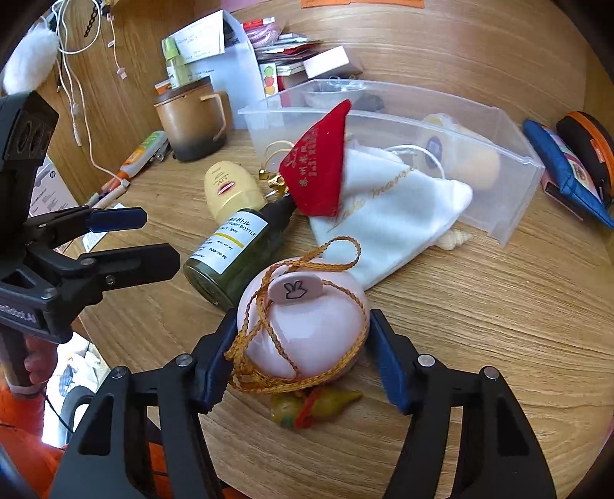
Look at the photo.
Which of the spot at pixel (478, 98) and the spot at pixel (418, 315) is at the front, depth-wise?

the spot at pixel (418, 315)

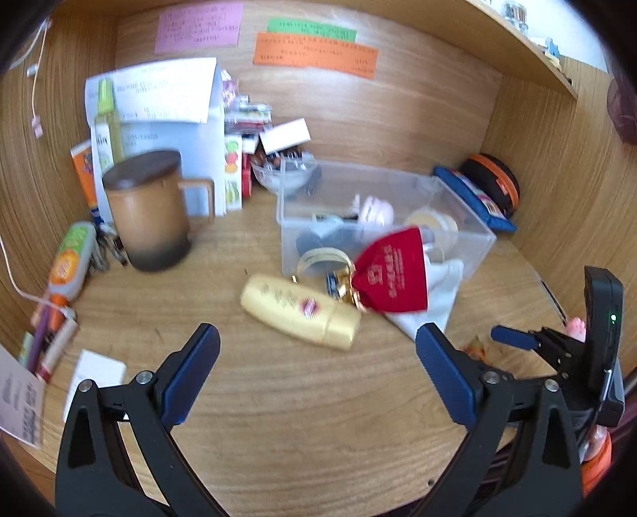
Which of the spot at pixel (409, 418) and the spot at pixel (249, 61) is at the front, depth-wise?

the spot at pixel (409, 418)

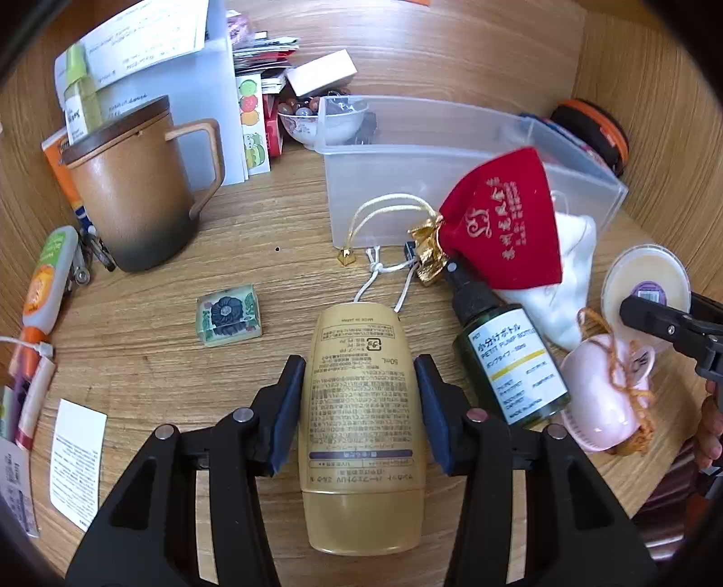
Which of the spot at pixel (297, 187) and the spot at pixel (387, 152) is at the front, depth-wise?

the spot at pixel (387, 152)

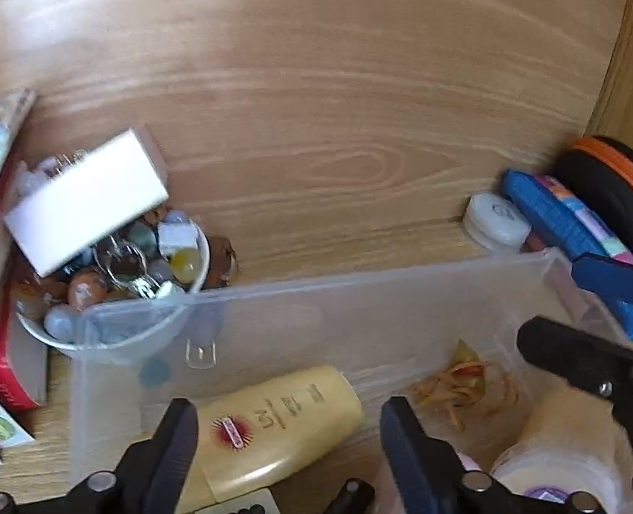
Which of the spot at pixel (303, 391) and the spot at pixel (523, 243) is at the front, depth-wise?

the spot at pixel (303, 391)

